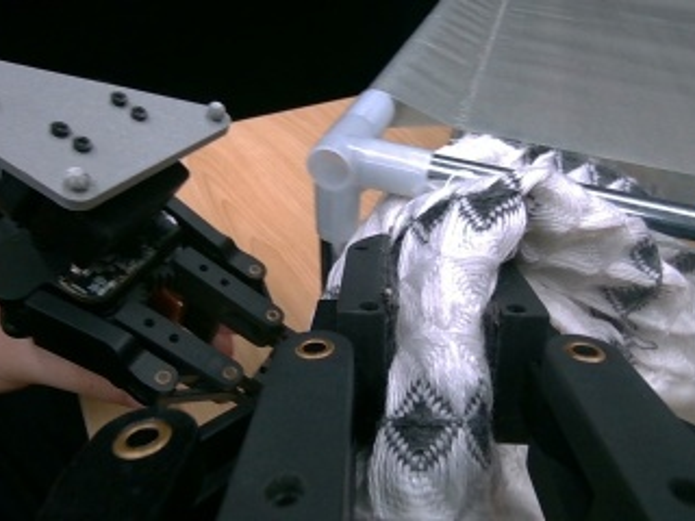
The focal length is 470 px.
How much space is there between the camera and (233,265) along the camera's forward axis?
20.1 centimetres

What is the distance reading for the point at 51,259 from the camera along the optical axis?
0.542 feet

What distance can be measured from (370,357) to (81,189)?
0.097 metres

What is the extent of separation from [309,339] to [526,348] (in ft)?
0.116

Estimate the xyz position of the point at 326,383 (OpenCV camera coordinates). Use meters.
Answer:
(-0.003, 0.017, 0.065)

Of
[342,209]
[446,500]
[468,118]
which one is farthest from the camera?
[468,118]

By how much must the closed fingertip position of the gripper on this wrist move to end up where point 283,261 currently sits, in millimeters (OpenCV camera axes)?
(-65, -6, 250)

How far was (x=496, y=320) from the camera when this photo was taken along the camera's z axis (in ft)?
0.252

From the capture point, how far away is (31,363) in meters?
0.190

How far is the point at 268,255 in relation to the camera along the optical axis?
366 mm

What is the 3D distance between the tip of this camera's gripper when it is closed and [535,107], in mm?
70

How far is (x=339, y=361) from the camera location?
70mm

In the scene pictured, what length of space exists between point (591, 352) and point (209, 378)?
5.19 inches

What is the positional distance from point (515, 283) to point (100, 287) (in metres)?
0.140

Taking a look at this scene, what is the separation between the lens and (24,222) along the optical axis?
161 millimetres

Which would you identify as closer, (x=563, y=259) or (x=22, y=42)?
(x=563, y=259)

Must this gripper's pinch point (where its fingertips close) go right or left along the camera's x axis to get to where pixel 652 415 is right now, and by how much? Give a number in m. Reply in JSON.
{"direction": "right", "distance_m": 0.021}

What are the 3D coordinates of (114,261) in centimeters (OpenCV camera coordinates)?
(-8.2, 0.0, 17.3)

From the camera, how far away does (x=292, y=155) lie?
0.477 metres

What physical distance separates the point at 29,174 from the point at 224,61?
979 mm

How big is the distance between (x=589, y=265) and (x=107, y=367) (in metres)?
0.152

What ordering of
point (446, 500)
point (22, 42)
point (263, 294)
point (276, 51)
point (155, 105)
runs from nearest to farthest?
point (446, 500) → point (155, 105) → point (263, 294) → point (22, 42) → point (276, 51)

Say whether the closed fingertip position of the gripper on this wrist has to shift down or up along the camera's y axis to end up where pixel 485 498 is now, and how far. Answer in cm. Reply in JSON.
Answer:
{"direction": "down", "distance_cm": 3.2}

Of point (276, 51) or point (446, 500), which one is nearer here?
point (446, 500)

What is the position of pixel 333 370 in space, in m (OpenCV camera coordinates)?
(-0.002, 0.016, 0.068)

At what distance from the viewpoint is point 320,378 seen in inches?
2.61
